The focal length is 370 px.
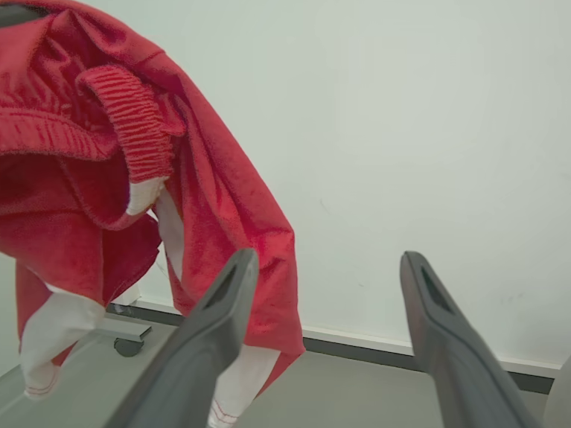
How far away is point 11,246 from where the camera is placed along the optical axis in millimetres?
166

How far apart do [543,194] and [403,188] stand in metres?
0.227

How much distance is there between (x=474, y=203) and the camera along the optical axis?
596mm

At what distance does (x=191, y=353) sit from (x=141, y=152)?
0.094m

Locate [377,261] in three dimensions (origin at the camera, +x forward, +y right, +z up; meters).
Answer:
(0.715, 0.184, -0.095)

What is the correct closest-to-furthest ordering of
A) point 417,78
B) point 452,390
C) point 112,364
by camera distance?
1. point 452,390
2. point 417,78
3. point 112,364

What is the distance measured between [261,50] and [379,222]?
382 millimetres

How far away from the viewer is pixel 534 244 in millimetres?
572

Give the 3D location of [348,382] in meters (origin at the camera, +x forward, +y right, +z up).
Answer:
(0.758, 0.134, -0.365)

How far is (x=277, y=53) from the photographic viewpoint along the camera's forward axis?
26.60 inches

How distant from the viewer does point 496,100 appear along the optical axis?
0.537 meters

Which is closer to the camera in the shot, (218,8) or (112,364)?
(218,8)

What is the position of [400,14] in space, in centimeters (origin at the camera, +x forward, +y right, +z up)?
(56.5, 17.8, 31.1)

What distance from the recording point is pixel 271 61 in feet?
2.249

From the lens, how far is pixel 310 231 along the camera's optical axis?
0.761 meters

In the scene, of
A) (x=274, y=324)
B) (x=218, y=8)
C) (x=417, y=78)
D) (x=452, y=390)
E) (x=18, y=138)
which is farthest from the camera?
(x=218, y=8)

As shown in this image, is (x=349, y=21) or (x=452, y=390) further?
(x=349, y=21)

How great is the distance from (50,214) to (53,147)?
0.132 feet

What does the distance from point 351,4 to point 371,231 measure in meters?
0.391

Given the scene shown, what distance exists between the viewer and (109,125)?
15.0cm

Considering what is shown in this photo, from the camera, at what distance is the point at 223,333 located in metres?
0.086

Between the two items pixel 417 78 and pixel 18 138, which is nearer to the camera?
pixel 18 138

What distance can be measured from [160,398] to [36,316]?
15.5 cm
